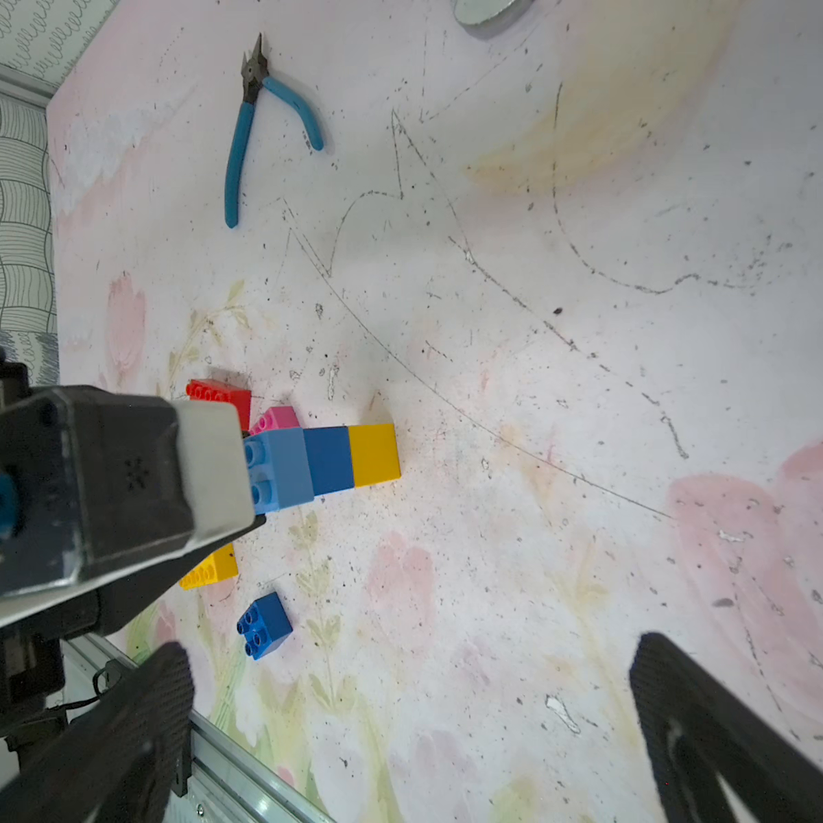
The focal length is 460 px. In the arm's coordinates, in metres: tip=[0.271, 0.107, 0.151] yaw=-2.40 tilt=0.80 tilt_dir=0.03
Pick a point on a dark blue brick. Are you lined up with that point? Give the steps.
Dark blue brick: at (331, 461)
Going straight down, the gripper lands at: (601, 532)
Error right in the image ≈ -0.113 m
Error up in the image ≈ 0.026 m
Image right, in the arm's axes = (cos(yaw), sin(yaw)) = (cos(-2.40), sin(-2.40)) = (-0.737, -0.675)
Image up, in the arm's axes = (-sin(yaw), cos(yaw)) = (0.675, -0.737)
Move = error right × image right + error up × image up = -0.113 × (-0.737, -0.675) + 0.026 × (0.675, -0.737) = (0.101, 0.057) m
Target = tip + move = (0.271, 0.107) + (0.101, 0.057) = (0.372, 0.164) m
Distance to move = √(0.101² + 0.057²) = 0.116 m
Lined up (within 0.02 m)? 0.116 ≥ 0.02, so no
